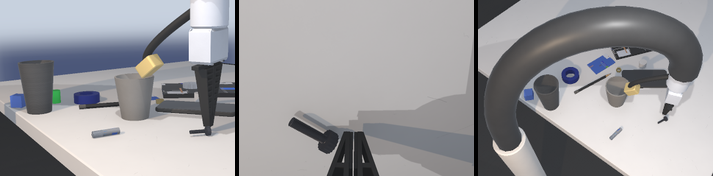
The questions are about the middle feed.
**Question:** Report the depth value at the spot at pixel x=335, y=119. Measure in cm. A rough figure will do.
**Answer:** 12 centimeters

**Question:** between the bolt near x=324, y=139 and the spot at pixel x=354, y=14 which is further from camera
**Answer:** the bolt near x=324, y=139

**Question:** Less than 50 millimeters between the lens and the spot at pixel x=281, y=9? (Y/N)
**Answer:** N

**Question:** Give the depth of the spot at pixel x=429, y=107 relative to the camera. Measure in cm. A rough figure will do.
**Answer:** 12 centimeters

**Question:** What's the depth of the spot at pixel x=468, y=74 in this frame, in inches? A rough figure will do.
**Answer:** 4 inches

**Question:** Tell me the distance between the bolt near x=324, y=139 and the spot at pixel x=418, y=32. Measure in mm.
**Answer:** 83 millimeters

